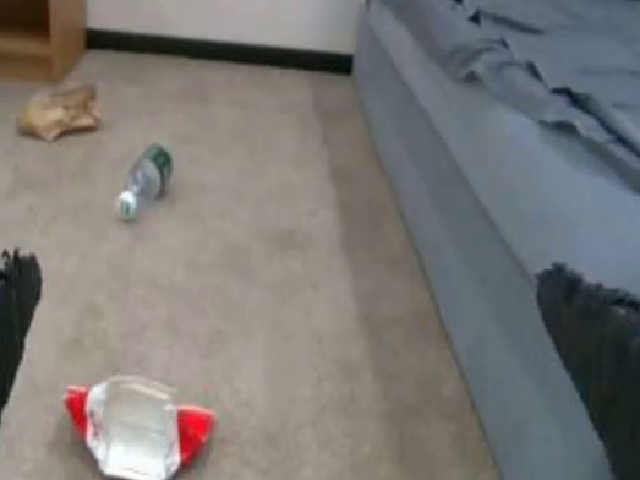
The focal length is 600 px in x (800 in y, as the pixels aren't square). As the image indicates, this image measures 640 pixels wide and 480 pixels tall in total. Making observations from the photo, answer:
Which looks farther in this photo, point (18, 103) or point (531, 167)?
point (18, 103)

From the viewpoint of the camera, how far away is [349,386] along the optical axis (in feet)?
2.52

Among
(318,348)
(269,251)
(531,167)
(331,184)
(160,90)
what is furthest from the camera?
(160,90)

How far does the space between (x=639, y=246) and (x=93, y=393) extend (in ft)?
1.56

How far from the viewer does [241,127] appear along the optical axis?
141.7 centimetres

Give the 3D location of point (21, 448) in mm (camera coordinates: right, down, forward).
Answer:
(-319, 167, 587)

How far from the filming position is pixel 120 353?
0.73 metres

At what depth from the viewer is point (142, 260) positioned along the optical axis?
0.91 meters

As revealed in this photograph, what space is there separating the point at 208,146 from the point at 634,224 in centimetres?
97.3

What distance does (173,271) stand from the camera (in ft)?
2.95

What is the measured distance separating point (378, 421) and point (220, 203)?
0.50m

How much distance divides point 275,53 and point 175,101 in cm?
45.8

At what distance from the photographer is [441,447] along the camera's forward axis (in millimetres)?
714

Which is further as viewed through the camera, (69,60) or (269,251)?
(69,60)

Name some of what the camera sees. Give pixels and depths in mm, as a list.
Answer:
- tan paper scrap [58, 112]: 1226 mm
- red-and-white packet [138, 431]: 585 mm
- small bottle [146, 181]: 1026 mm

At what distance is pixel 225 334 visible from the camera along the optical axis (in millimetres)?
805

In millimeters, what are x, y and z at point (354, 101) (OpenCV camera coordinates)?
(85, -285, 1677)

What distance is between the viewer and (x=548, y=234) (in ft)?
1.80
